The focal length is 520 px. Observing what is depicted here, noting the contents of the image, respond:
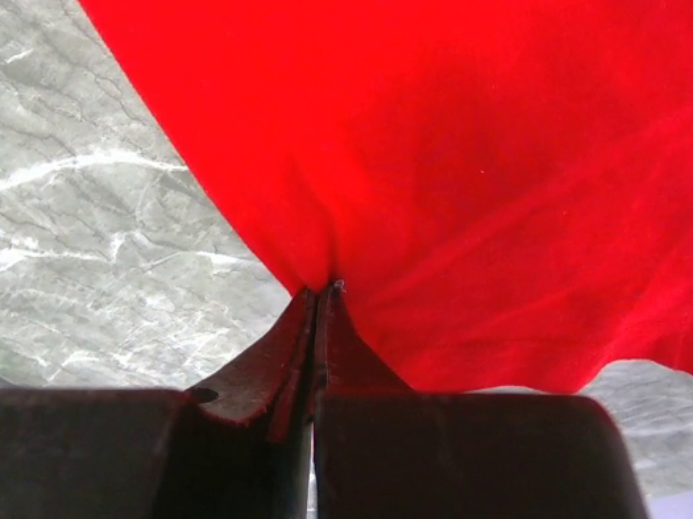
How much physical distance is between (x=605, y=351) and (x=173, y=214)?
13.0 cm

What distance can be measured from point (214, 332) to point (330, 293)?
0.049m

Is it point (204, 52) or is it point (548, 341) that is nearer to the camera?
point (204, 52)

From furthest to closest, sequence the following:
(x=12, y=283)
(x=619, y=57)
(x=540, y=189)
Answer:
(x=12, y=283), (x=540, y=189), (x=619, y=57)

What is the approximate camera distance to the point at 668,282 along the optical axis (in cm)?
13.7

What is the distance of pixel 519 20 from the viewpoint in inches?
3.71

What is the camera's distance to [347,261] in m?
0.138

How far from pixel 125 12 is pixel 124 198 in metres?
0.049

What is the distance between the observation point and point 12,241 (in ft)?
0.463

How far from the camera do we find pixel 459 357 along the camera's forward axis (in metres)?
0.162

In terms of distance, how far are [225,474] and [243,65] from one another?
0.081 metres

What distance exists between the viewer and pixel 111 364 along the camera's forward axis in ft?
0.589

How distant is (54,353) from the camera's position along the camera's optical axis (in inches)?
6.93

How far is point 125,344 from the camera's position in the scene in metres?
0.171

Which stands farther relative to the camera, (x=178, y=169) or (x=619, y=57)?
(x=178, y=169)

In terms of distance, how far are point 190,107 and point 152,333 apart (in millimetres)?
86

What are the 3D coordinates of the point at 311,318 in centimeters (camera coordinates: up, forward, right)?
(-1.3, 11.8, -0.8)

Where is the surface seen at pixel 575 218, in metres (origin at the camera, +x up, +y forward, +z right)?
(0.010, 0.126, 0.055)

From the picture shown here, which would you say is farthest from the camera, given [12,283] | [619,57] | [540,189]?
[12,283]

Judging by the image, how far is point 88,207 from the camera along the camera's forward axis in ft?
0.433

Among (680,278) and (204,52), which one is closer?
(204,52)

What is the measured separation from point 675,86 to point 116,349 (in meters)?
0.173

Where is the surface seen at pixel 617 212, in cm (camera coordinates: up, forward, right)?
(1.1, 12.4, 6.5)
